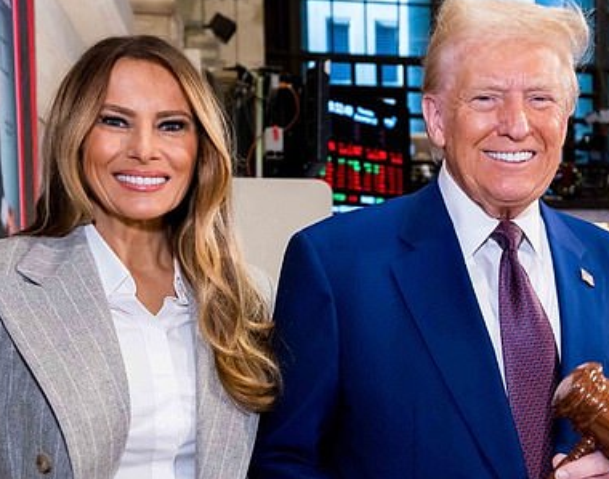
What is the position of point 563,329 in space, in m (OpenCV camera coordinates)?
(0.41, 0.14, 1.47)

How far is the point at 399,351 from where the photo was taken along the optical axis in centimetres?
145

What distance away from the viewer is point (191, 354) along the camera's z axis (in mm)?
1547

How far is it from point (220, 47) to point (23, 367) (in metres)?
11.7

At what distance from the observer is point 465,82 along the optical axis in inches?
58.4

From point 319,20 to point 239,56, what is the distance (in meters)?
9.79

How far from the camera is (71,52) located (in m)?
5.01

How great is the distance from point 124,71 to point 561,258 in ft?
2.61

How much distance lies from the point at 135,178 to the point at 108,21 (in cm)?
402

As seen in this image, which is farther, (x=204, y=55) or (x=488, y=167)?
(x=204, y=55)

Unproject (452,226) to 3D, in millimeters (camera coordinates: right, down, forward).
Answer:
(249, -21, 1549)

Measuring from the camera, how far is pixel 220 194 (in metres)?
1.64

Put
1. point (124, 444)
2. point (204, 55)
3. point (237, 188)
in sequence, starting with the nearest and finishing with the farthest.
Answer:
point (124, 444) → point (237, 188) → point (204, 55)

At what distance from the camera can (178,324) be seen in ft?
5.14

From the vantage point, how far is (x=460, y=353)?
56.1 inches

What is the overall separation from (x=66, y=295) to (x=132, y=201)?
0.61ft

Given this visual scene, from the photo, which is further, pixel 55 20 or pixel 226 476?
pixel 55 20

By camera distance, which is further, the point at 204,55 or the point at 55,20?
the point at 204,55

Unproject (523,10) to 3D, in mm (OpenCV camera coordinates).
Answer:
(350, -366, 1502)

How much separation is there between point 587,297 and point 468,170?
0.96 feet

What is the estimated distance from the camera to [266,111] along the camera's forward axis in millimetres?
7517

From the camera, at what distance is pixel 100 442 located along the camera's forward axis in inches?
53.7

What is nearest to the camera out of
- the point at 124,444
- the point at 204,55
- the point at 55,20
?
the point at 124,444
